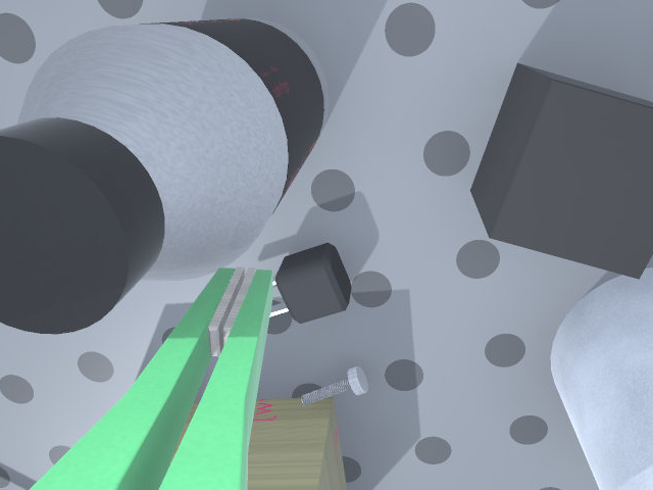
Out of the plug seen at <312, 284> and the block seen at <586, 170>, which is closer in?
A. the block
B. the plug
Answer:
A. the block
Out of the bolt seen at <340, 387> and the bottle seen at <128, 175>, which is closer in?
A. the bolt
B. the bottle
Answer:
B. the bottle
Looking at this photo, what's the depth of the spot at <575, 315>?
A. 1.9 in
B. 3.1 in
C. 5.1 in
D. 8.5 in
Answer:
D. 8.5 in
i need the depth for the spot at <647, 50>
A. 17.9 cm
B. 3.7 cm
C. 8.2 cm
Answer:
A. 17.9 cm
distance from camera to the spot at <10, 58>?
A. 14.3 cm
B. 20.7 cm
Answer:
B. 20.7 cm
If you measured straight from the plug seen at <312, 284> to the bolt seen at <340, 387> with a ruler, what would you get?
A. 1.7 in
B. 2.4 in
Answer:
B. 2.4 in
